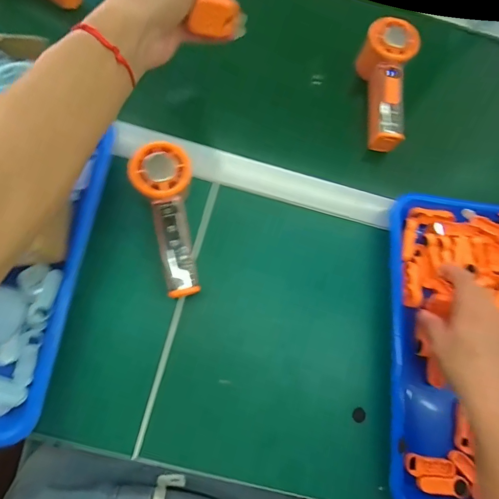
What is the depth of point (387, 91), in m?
0.424
